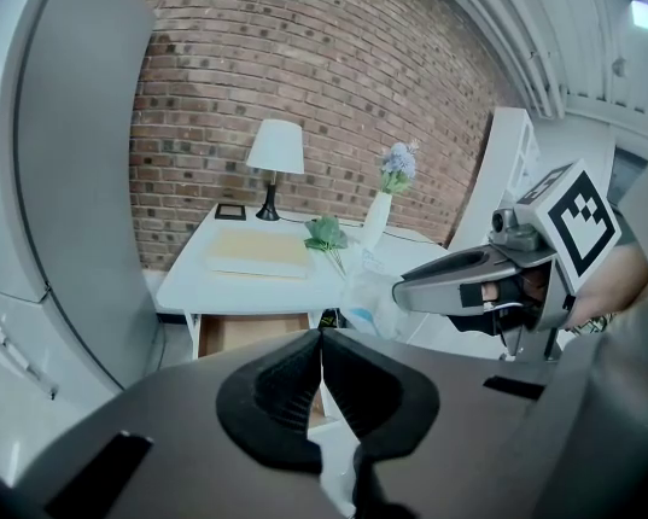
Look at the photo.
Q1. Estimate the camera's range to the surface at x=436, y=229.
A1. roughly 140.0 centimetres

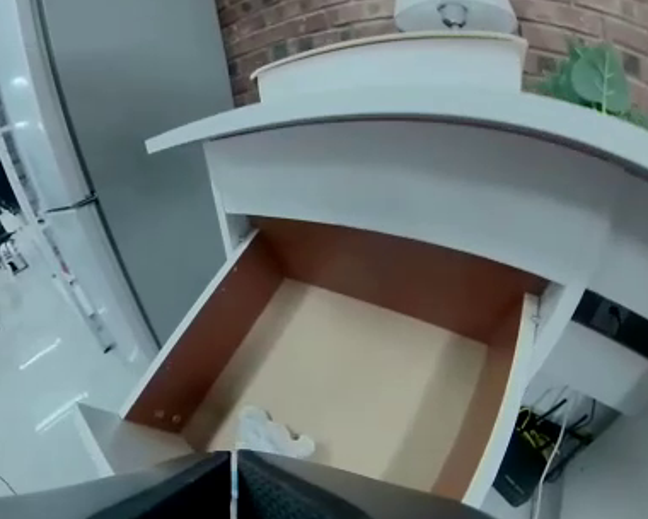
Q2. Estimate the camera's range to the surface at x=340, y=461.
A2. roughly 21.4 centimetres

